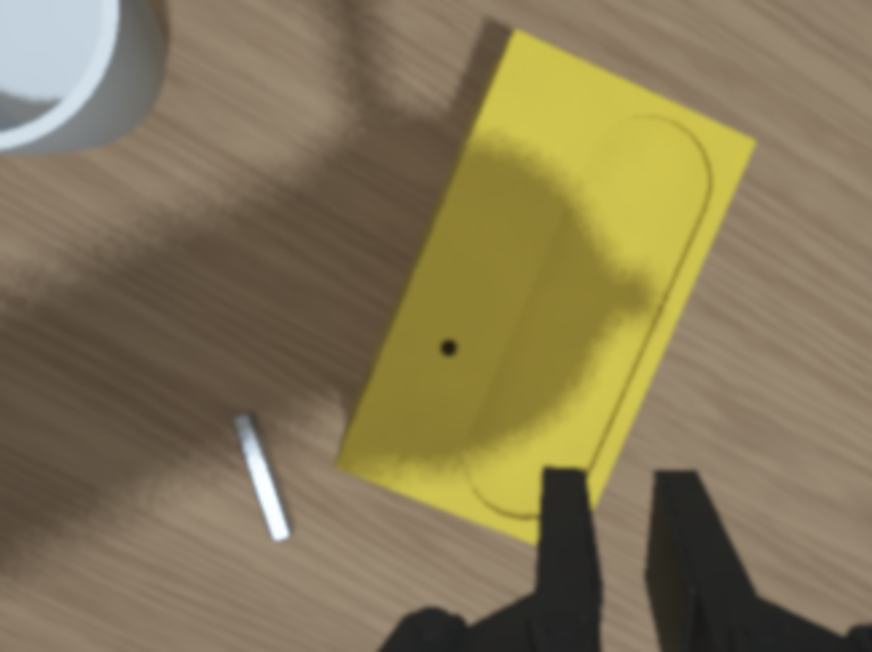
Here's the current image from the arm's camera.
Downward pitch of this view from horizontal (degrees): 84
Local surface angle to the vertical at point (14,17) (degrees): 90
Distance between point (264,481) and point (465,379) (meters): 0.105
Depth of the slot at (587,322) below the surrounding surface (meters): 0.004
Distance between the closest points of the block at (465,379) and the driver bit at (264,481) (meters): 0.030
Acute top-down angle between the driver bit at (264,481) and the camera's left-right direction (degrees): 74
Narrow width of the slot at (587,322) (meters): 0.039
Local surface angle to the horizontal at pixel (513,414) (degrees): 0
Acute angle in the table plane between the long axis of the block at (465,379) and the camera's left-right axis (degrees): 67
